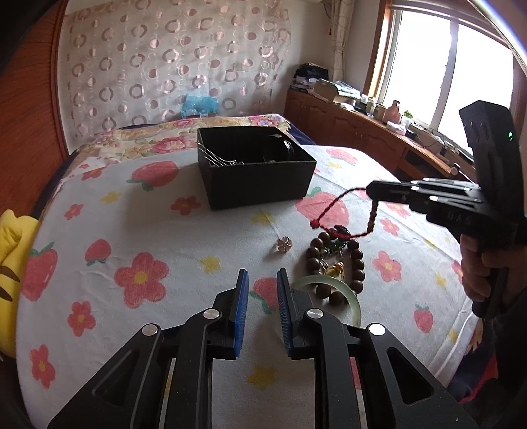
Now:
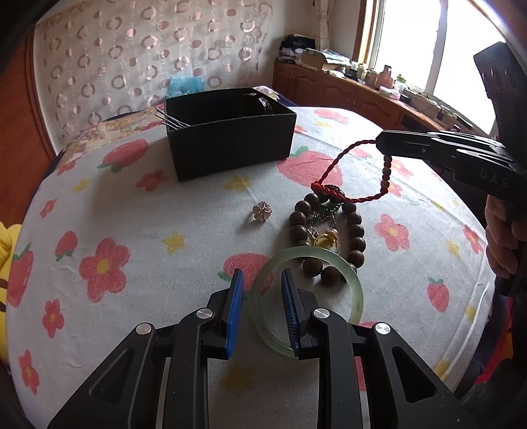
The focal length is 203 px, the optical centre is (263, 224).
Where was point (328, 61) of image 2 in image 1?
[340, 93]
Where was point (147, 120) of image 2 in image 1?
[161, 135]
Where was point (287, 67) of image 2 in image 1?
[300, 95]
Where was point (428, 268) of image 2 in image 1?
[416, 296]
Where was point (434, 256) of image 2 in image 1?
[422, 287]
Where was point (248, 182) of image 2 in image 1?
[271, 217]
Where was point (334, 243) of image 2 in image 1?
[340, 273]
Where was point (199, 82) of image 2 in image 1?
[214, 103]
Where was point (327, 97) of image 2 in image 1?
[336, 129]
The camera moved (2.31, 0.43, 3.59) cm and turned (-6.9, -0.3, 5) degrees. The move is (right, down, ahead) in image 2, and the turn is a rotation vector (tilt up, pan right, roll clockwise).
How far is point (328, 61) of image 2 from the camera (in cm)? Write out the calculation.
Match in image 1: (340, 93)
Lens distortion: too large to triangulate
Estimated depth ≈ 118.6 cm
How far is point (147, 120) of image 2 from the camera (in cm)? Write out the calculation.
Match in image 1: (161, 135)
Lens distortion: too large to triangulate
Estimated depth ≈ 92.3 cm
